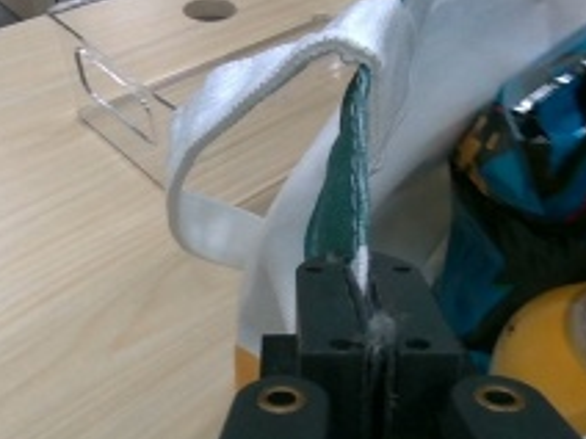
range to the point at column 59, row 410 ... 263 millimeters
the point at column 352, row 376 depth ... 78 millimeters
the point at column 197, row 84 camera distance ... 466 millimeters
